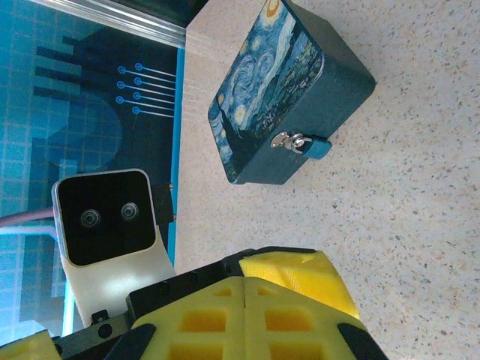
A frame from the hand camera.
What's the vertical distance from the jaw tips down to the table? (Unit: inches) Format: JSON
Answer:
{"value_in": 7.7}
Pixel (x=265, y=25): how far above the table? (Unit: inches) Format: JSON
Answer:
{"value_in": 3.0}
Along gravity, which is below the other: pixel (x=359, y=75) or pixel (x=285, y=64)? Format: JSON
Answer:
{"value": "pixel (x=359, y=75)"}
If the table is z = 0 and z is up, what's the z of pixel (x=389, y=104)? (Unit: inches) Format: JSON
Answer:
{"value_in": 0.0}
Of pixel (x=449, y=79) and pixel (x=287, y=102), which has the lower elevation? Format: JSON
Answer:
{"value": "pixel (x=449, y=79)"}
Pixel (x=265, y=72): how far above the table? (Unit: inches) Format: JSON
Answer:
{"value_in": 3.0}
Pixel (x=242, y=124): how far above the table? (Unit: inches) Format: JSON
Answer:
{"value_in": 3.0}
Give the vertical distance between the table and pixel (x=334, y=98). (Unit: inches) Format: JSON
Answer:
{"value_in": 1.6}
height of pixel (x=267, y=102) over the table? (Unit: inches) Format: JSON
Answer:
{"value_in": 3.0}
